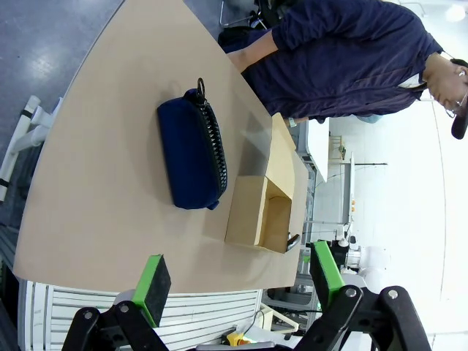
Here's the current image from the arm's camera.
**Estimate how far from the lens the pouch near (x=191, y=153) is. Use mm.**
Maybe 460 millimeters.

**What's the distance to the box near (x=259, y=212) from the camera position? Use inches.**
About 25.6 inches from the camera.

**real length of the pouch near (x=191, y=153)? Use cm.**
It's about 20.5 centimeters long.

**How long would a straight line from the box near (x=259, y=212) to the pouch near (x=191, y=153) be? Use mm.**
Around 267 millimeters.

